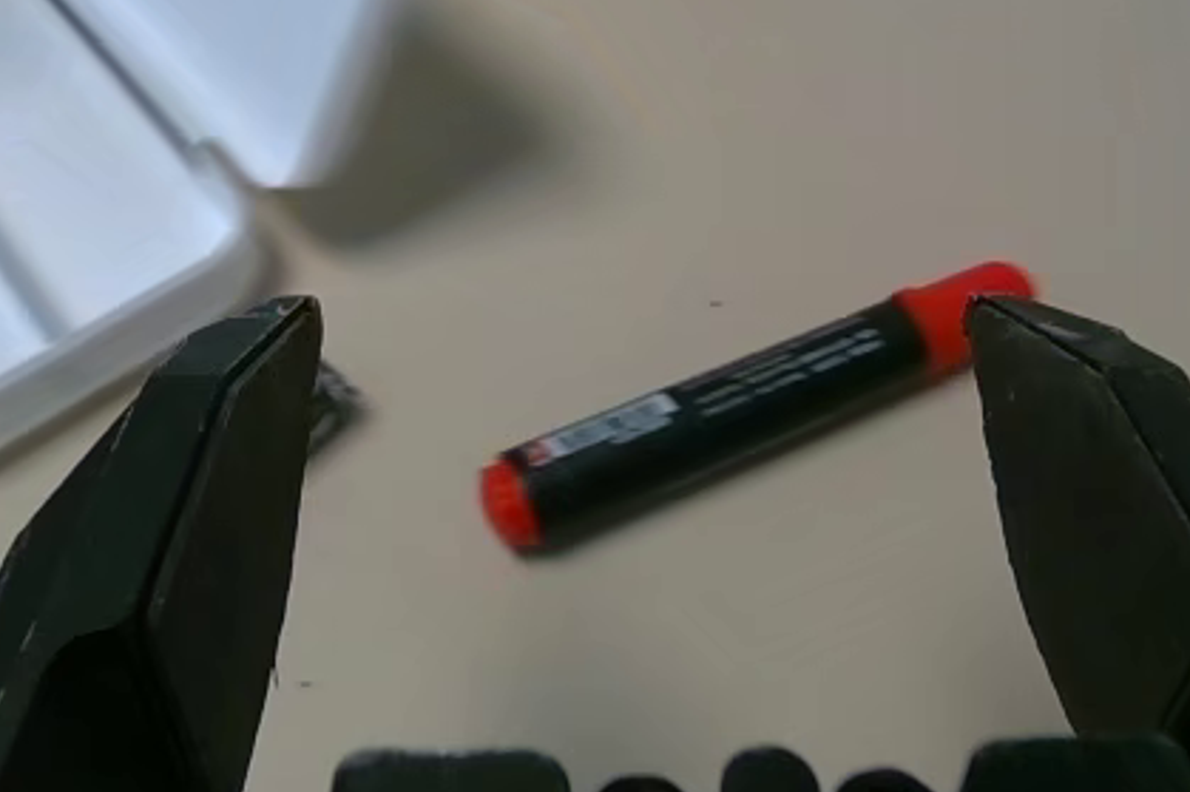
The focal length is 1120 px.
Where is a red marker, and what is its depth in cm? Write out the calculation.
Position in the image: (731, 398)
Endpoints: (740, 359), (779, 450)
Apparent size = √((779 - 740)² + (450 - 359)²) = 99 px
Physical size ≈ 1.9 cm
Depth = focal length × physical size / apparent size = 1120 × 1.9 / 99 = 21.5 cm
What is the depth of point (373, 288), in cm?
23.8
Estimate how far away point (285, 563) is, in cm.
10.5
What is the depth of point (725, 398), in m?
0.208
